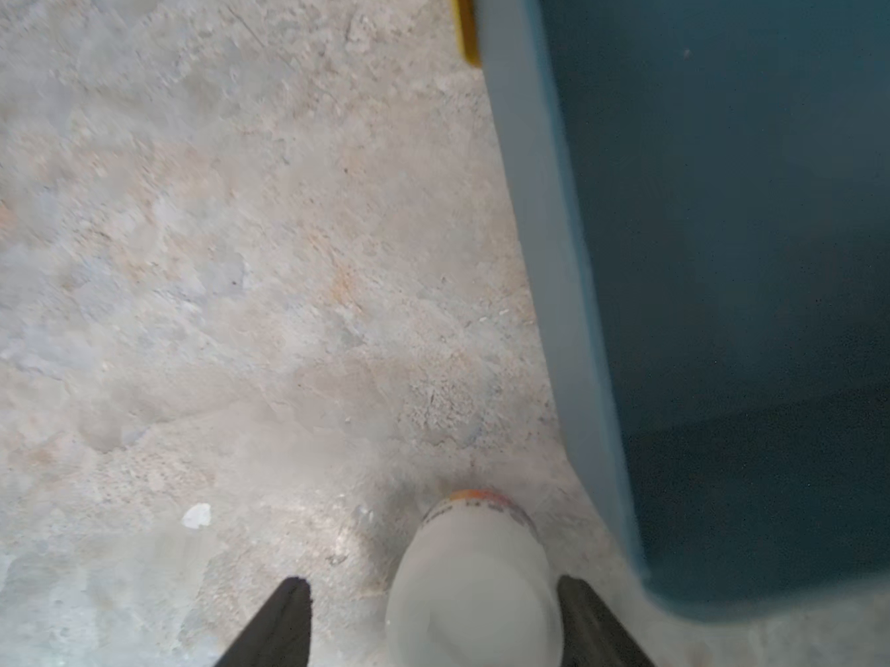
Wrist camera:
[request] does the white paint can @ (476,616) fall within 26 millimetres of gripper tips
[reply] yes
